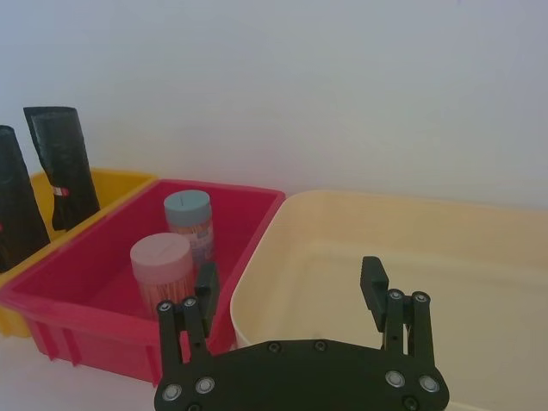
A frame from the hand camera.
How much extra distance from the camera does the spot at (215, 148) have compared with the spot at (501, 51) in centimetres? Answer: I'd say 15.5 centimeters.
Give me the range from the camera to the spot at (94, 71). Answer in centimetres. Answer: Estimated at 49.5 centimeters.
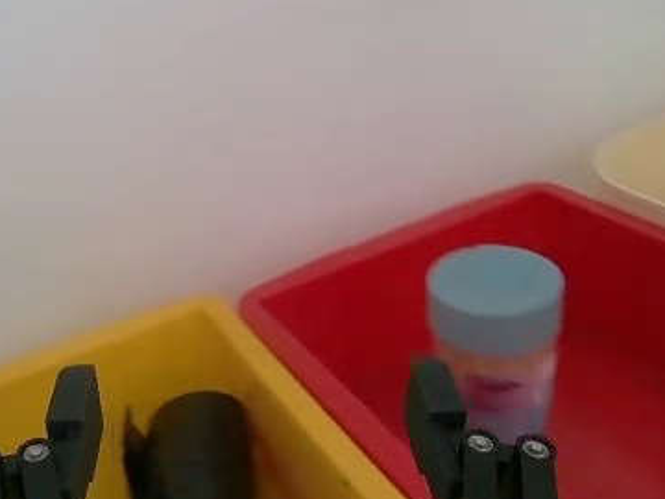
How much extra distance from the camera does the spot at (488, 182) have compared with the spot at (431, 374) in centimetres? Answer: I'd say 29.4 centimeters.
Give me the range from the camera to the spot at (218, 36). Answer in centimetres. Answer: Estimated at 33.9 centimeters.
